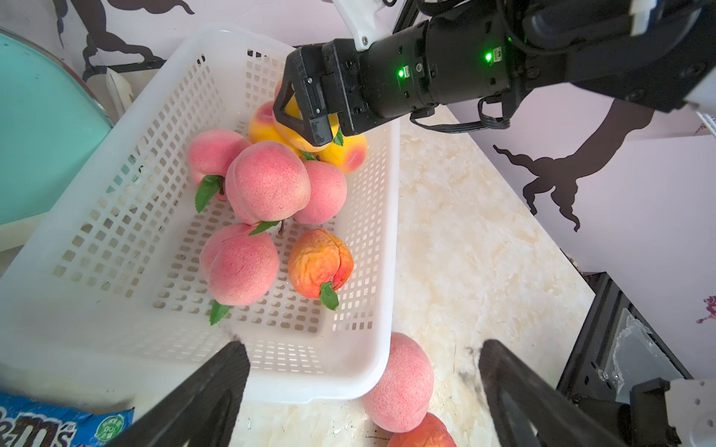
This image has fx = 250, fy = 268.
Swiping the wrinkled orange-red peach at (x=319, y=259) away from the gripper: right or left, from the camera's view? left
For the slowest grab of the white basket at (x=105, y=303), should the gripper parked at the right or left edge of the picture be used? right
